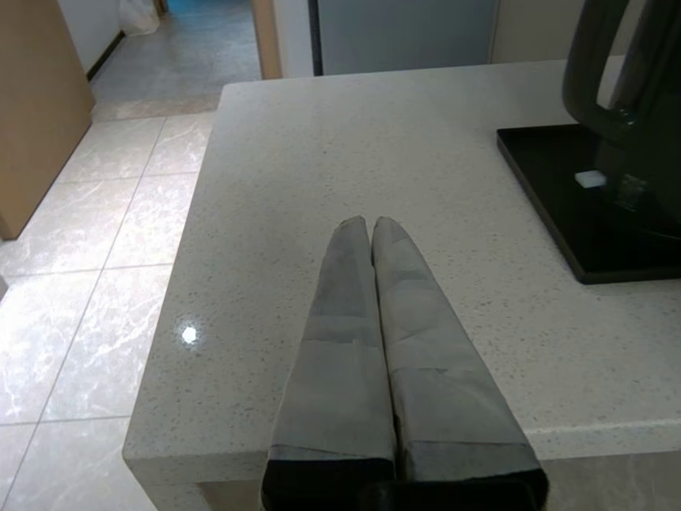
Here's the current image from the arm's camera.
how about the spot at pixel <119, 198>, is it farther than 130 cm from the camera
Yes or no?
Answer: yes
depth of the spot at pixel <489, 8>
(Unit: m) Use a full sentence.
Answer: The spot at pixel <489, 8> appears at a camera distance of 1.763 m.
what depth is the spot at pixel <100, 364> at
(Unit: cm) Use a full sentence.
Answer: The z-distance from the camera to the spot at pixel <100, 364> is 147.7 cm.
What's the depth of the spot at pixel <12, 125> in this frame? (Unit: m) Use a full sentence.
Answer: The camera sees the spot at pixel <12, 125> at a depth of 1.995 m.
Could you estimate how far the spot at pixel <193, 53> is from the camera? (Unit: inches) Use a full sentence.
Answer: The z-distance from the camera to the spot at pixel <193, 53> is 141.2 in.
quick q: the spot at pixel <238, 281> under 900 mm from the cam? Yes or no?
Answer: yes
